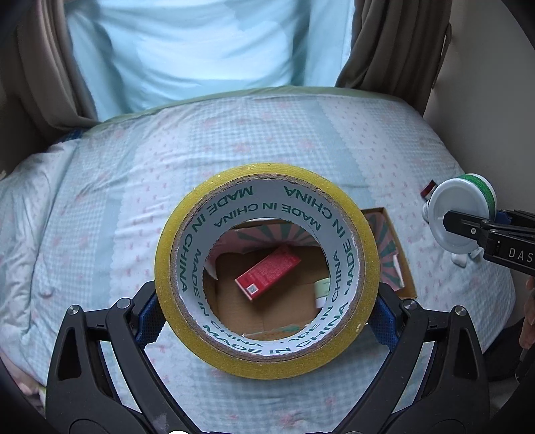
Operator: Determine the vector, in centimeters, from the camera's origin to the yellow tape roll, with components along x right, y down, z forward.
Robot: (0.9, -0.6, 9.9)
